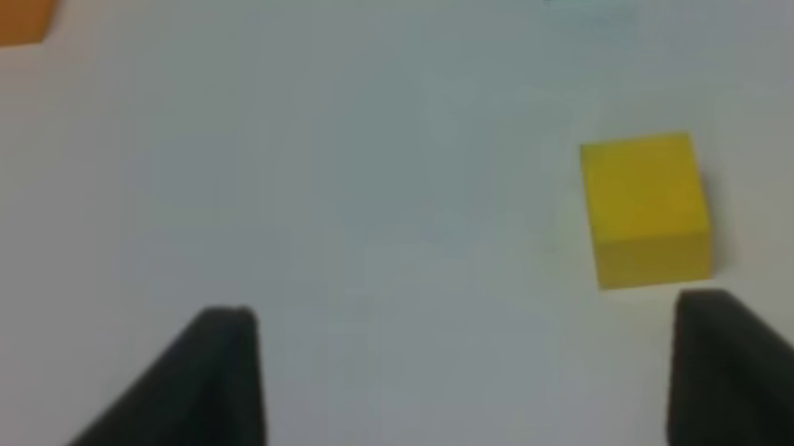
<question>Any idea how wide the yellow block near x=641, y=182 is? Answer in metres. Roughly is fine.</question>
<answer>0.04 meters.</answer>
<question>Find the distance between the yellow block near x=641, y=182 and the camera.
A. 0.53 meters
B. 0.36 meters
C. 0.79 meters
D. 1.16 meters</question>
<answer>B. 0.36 meters</answer>
